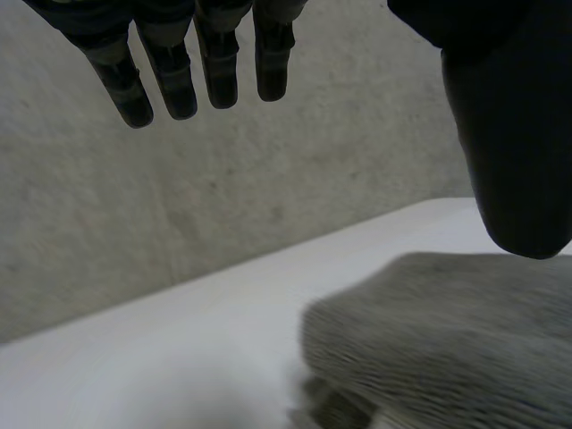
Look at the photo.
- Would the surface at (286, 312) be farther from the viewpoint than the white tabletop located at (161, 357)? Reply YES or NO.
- YES
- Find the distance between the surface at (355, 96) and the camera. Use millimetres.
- about 762 mm
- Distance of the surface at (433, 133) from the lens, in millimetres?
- about 889 mm
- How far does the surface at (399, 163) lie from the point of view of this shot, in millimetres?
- about 834 mm
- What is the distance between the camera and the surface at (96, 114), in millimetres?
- about 524 mm
